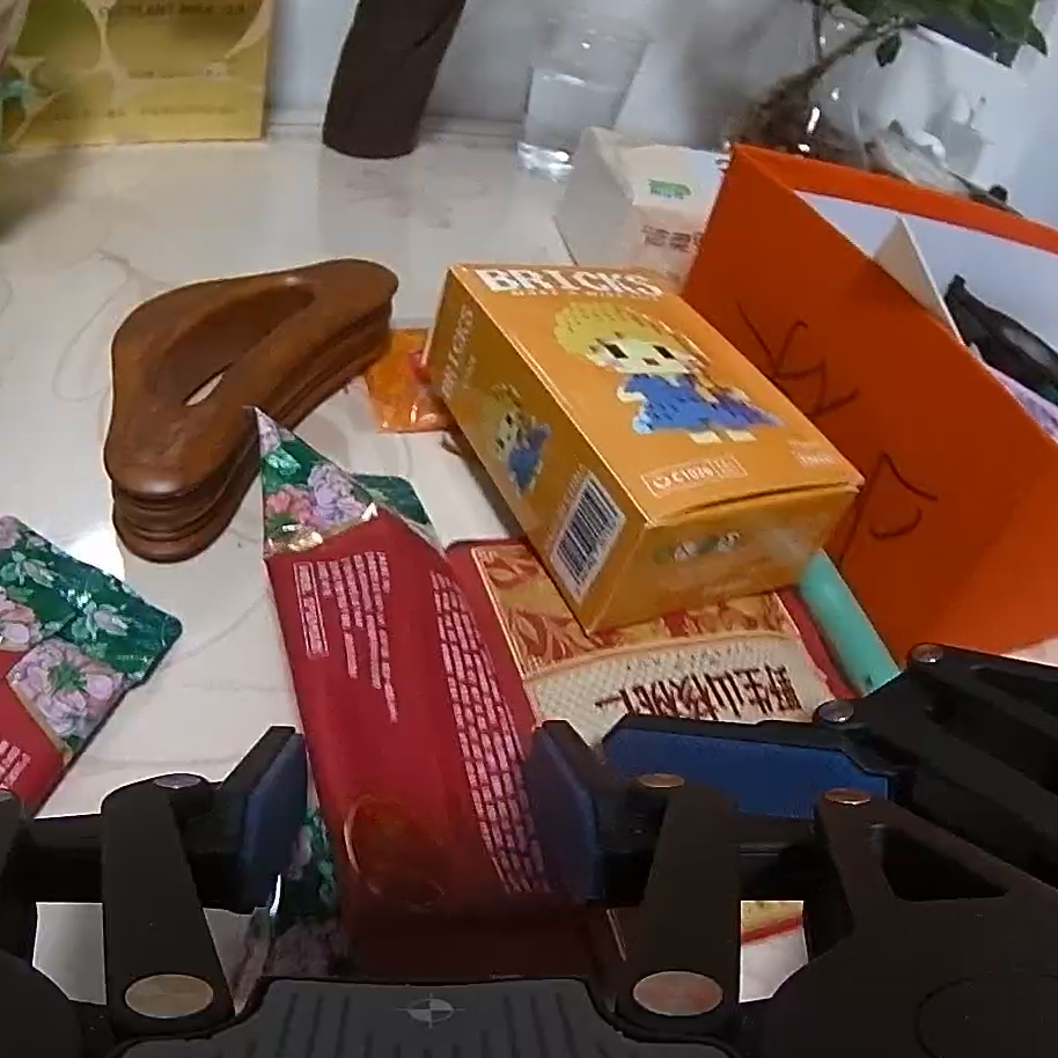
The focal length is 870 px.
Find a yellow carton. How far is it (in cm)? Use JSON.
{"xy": [655, 470], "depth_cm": 19.5}
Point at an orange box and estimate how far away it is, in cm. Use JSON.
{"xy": [990, 538], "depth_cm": 18.6}
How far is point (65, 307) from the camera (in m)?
0.300
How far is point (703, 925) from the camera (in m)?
0.069
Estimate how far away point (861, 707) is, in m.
0.149
